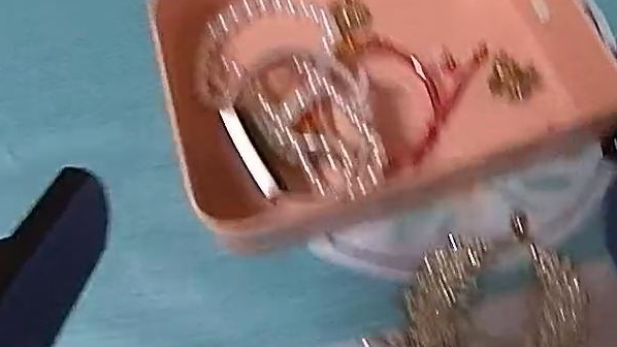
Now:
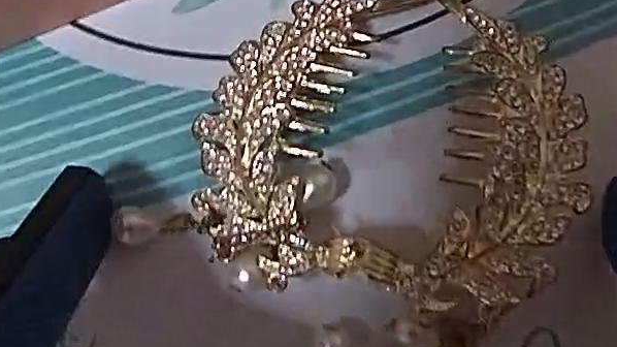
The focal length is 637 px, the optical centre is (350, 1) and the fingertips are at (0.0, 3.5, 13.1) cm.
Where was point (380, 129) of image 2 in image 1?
[492, 298]
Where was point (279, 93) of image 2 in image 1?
[445, 283]
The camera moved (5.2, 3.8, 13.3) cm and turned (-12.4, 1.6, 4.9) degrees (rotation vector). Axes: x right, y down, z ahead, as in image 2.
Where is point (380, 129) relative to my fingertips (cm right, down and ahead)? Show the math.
Same point in image 1: (492, 298)
Lens distortion: too large to triangulate
Depth ≈ 12.3 cm
Right of the camera = (x - centre x) · depth / focal length = (380 - 350) · 12.3 / 637 = 0.6 cm
Down from the camera = (y - centre y) · depth / focal length = (129 - 1) · 12.3 / 637 = 2.5 cm
Offset = (right, down, depth) - fingertips = (0.6, 2.5, 12.3) - (0.0, 3.5, 13.1) = (0.6, -1.0, -0.8) cm
Between the fingers? maybe
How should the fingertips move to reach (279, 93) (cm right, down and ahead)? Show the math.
Same point in image 1: (445, 283)
Lens distortion: too large to triangulate
Depth ≈ 12.0 cm
Right of the camera = (x - centre x) · depth / focal length = (279 - 350) · 12.0 / 637 = -1.3 cm
Down from the camera = (y - centre y) · depth / focal length = (93 - 1) · 12.0 / 637 = 1.7 cm
Offset = (right, down, depth) - fingertips = (-1.3, 1.7, 12.0) - (0.0, 3.5, 13.1) = (-1.3, -1.8, -1.1) cm
Between the fingers? no
